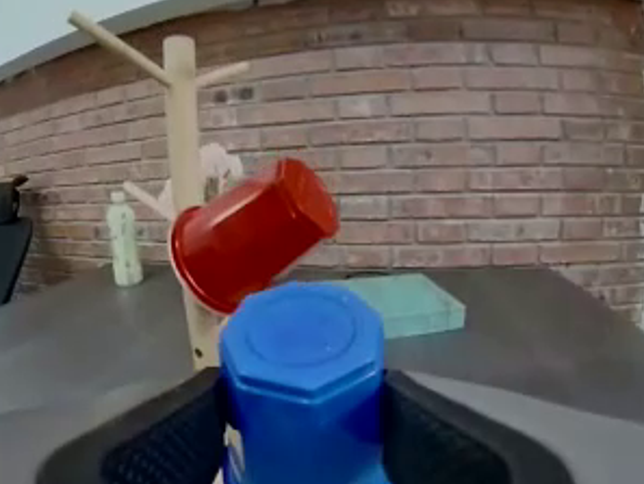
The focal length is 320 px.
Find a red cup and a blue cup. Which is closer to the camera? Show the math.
Red cup: pixel (237, 242), depth ≈ 16.1 cm
Blue cup: pixel (304, 346), depth ≈ 9.7 cm
Comparison: 9.7 < 16.1
Answer: blue cup
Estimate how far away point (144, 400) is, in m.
0.081
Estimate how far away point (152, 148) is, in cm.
87.6
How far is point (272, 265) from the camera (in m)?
0.166
